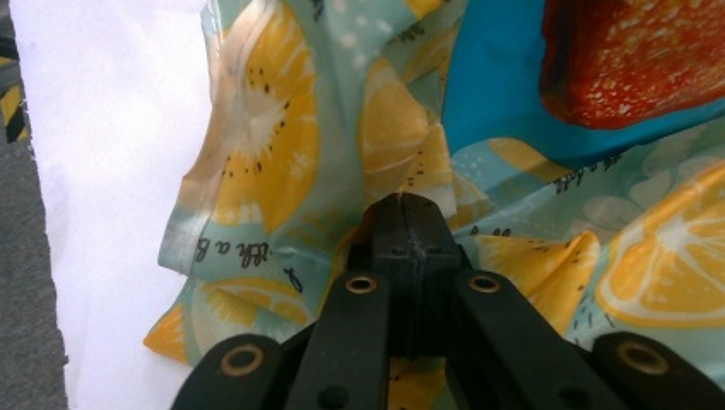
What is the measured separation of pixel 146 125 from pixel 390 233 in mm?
107

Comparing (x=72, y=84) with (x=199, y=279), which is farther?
(x=72, y=84)

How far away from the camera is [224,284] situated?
0.08 meters

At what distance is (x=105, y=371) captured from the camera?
103mm

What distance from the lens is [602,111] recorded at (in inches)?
3.72

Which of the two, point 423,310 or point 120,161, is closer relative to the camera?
point 423,310

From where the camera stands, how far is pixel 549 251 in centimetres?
8.9

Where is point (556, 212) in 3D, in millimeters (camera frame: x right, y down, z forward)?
(52, 2, 99)

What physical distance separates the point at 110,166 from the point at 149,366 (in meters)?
0.07

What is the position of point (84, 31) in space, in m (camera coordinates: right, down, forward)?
(-0.120, -0.075, 0.159)

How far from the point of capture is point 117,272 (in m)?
0.12

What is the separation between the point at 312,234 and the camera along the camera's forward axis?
0.262 ft

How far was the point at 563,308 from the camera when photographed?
8.1 centimetres

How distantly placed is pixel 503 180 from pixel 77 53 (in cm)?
17.6

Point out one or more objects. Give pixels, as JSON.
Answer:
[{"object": "lemon cloth", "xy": [257, 146]}, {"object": "blue bag", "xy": [503, 94]}]

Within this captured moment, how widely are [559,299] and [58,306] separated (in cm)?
14.0

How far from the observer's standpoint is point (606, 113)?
0.10m

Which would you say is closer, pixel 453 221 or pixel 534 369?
pixel 534 369
